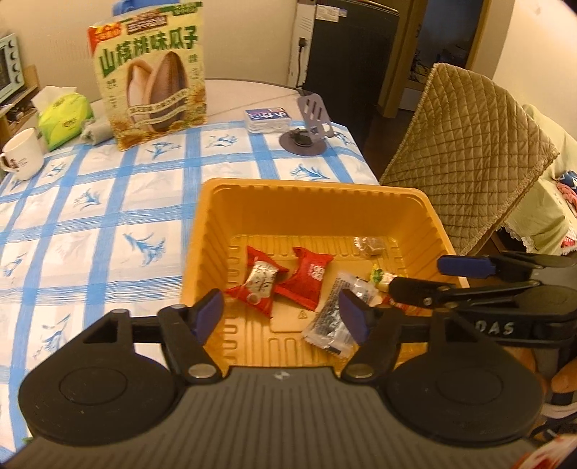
In this photo, of the quilted chair seen at <465, 144> and the grey phone stand seen at <309, 126>, the more distant one is the quilted chair.
Between the large sunflower-seed bag seen at <151, 79> and point <421, 54>, the nearer to the camera turns out to be the large sunflower-seed bag seen at <151, 79>.
Depth comparison of point <419, 78> and the small box seen at <268, 117>: the farther is point <419, 78>.
In this photo, of the green tissue pack seen at <62, 115> and point <60, 293>, the one closer to the camera is point <60, 293>.
The 3D distance between the large sunflower-seed bag seen at <151, 79> and the grey phone stand seen at <309, 126> comes to 0.29 metres.
Measured from the camera, the orange plastic tray seen at <309, 194> is 0.30 metres away.
